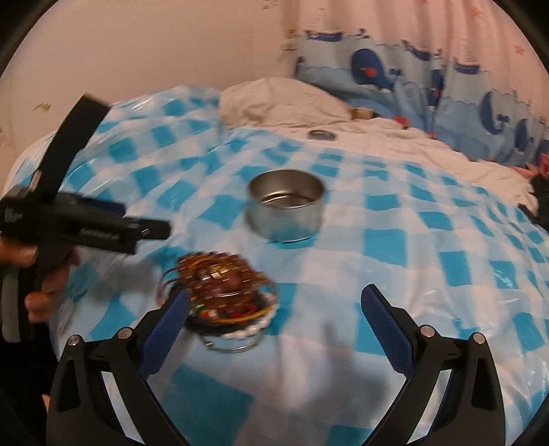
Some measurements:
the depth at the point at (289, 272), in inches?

7.8

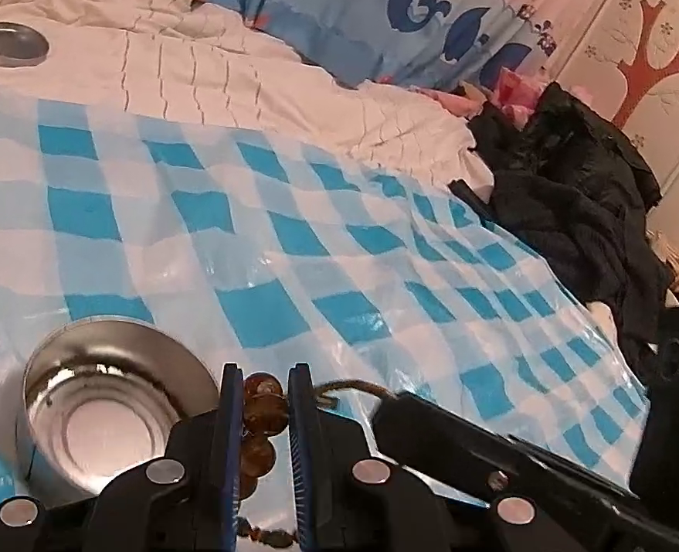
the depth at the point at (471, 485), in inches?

4.7

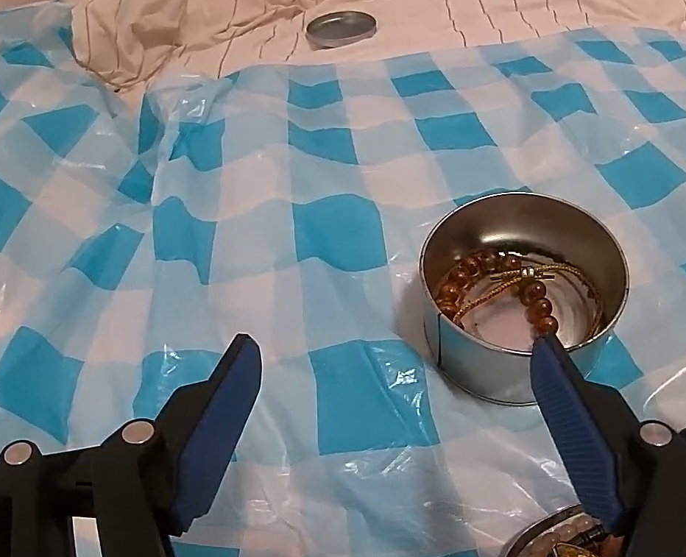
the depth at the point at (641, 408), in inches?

6.7

